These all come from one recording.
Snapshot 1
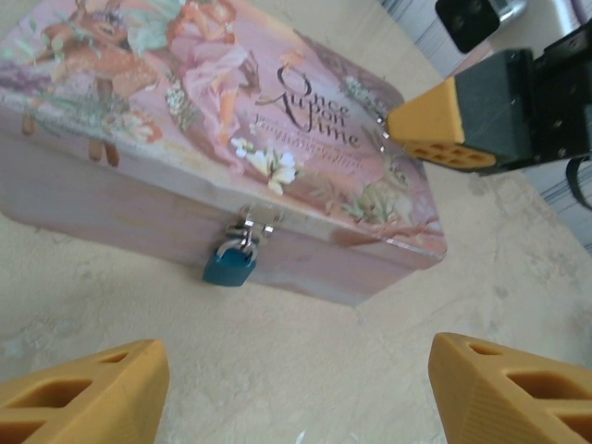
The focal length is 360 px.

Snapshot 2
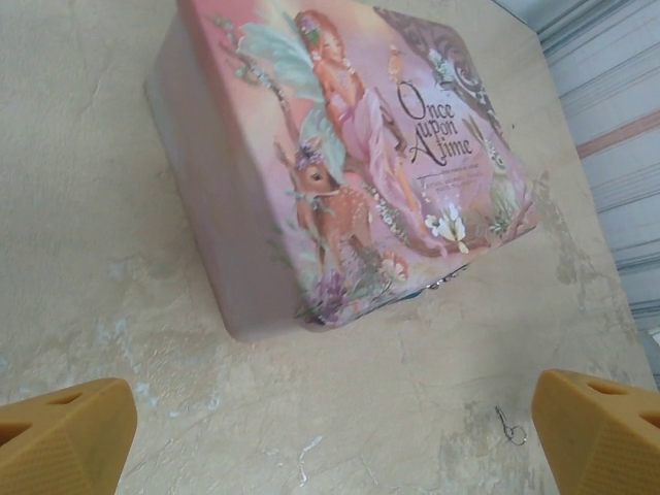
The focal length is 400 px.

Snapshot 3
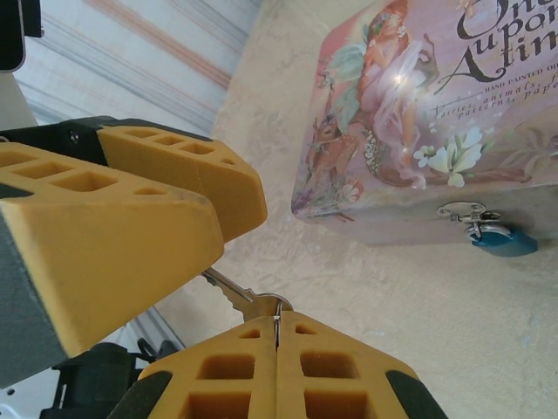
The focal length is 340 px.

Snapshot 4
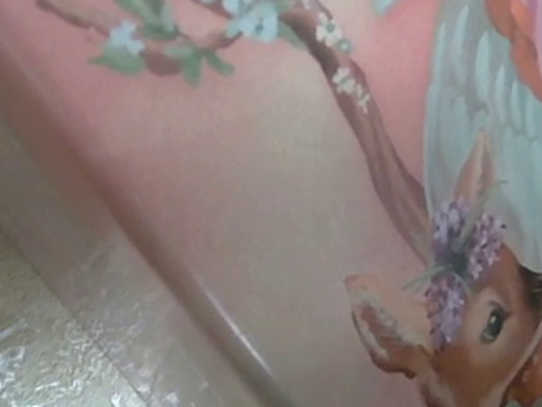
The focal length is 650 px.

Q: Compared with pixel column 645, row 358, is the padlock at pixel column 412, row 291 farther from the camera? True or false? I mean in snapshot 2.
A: false
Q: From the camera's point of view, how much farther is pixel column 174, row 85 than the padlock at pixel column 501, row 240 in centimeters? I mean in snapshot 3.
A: 51.4 cm
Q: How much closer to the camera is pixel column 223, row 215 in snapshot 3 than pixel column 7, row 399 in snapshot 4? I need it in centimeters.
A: 2.0 cm
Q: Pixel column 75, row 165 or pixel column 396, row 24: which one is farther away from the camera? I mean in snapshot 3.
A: pixel column 396, row 24
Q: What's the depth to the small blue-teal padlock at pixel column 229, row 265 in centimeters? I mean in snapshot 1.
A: 20.1 cm
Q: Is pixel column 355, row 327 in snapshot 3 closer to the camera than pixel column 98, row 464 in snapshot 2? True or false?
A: false
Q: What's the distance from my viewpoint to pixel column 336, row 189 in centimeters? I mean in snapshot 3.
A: 23.4 cm
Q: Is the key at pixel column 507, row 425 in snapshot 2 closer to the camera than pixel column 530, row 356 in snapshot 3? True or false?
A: false
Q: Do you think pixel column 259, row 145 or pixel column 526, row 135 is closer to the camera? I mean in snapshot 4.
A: pixel column 259, row 145
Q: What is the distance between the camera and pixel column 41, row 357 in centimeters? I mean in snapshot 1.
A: 16.4 cm
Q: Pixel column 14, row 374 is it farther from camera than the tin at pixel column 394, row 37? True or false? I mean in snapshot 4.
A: true
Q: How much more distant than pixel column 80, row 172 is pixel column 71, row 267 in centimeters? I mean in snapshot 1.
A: 3.5 cm
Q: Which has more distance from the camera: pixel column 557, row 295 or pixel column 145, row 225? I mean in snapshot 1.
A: pixel column 557, row 295
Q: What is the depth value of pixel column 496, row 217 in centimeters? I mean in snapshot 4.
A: 8.2 cm
